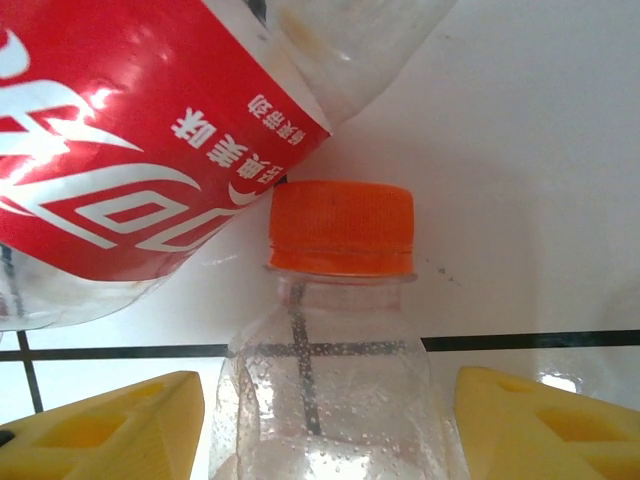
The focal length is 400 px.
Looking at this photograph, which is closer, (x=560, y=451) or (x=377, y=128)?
(x=560, y=451)

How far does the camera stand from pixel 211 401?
11.9 centimetres

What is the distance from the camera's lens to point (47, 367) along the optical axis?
13.2 cm

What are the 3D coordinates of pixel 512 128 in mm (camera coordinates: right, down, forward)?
(45, -27, 91)

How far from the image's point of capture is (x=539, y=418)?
66 mm

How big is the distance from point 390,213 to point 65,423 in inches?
2.77

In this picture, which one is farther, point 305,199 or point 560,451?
point 305,199

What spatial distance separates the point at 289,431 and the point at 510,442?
0.040 meters

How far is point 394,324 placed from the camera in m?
0.090

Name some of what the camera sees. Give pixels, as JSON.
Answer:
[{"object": "red-labelled cola bottle", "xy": [131, 150]}]

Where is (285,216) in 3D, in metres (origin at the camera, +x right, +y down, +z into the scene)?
(-0.007, -0.006, 0.082)

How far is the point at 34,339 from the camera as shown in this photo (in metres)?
0.132

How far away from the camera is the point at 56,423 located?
67 millimetres

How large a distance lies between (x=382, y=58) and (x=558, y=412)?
8.2cm

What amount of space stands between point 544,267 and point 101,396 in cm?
10.0

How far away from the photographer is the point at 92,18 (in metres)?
0.045

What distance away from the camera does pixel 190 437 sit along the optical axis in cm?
8.6

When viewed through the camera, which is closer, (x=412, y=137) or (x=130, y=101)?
(x=130, y=101)
